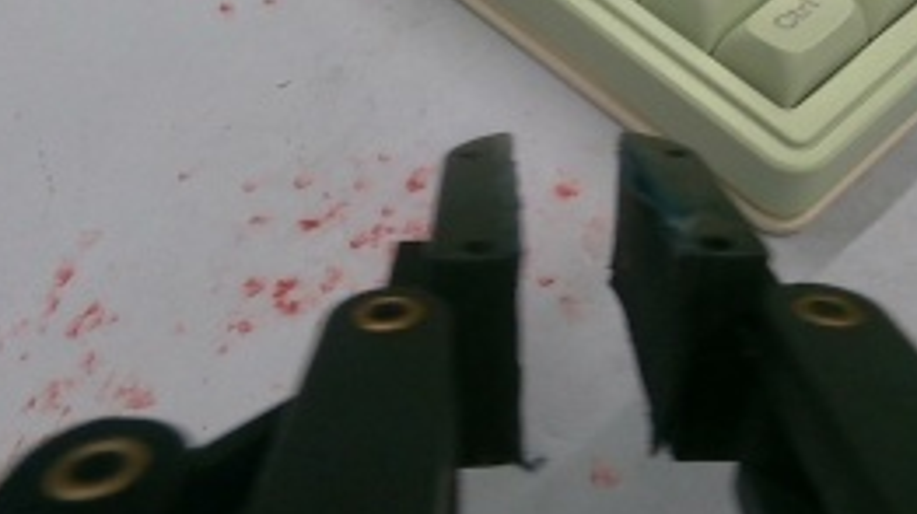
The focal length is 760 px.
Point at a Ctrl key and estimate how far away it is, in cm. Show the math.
Pixel: (799, 36)
Opposite edges: (764, 6), (828, 71)
Apparent size = √((828 − 764)² + (71 − 6)²) = 91 px
Real size ≈ 1.6 cm
Depth = focal length × real size / apparent size = 760 × 1.6 / 91 = 13.4 cm
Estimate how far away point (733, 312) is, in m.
0.083
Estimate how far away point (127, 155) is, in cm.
17.9
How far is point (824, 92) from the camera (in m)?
0.133
